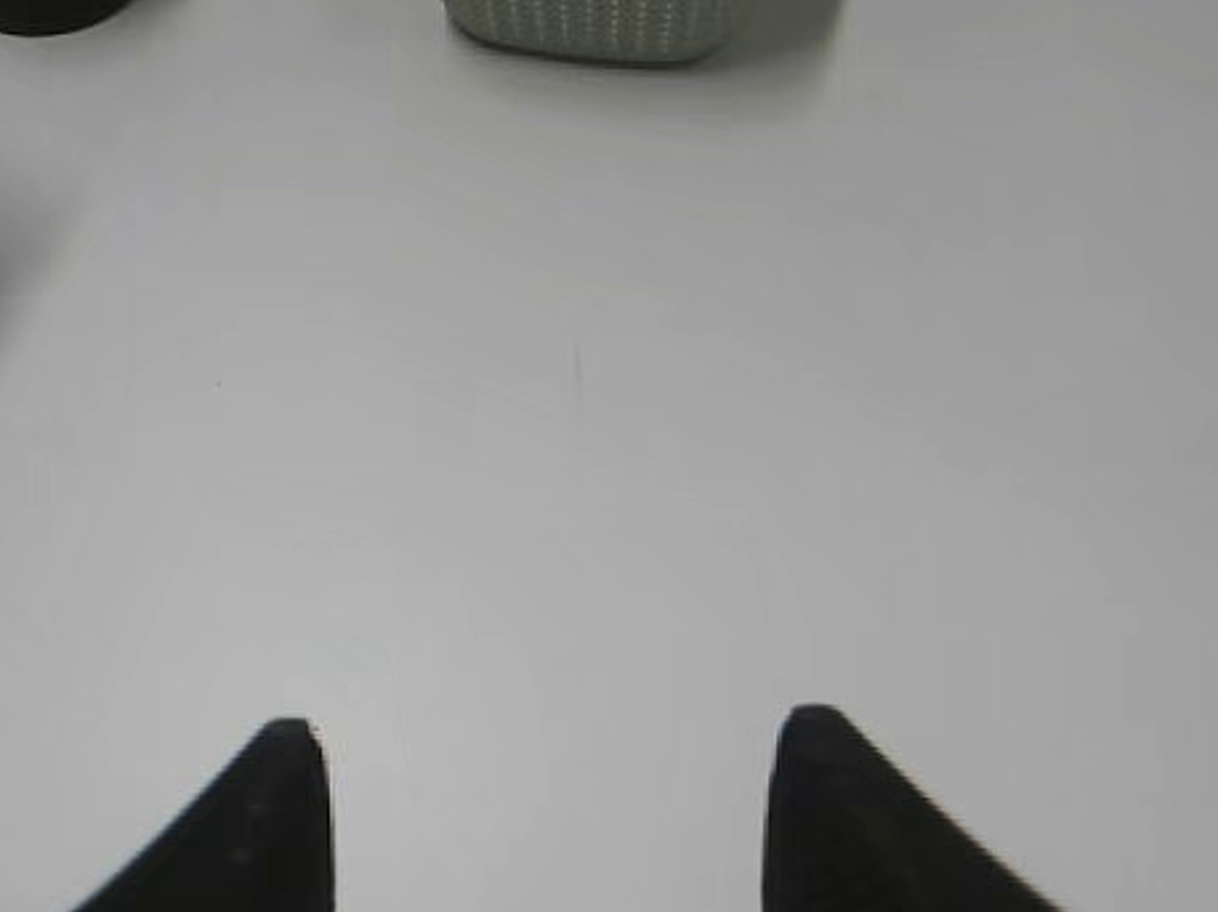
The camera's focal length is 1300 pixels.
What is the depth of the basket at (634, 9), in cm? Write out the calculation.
True size ~ 11.5 cm
Opposite edges: (448, 9), (745, 9)
Apparent size = 745 - 448 = 297 px
Distance = focal length * true size / apparent size = 1300 * 11.5 / 297 = 50.3 cm
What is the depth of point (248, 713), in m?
0.370
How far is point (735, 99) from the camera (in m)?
0.506
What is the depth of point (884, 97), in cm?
50.5
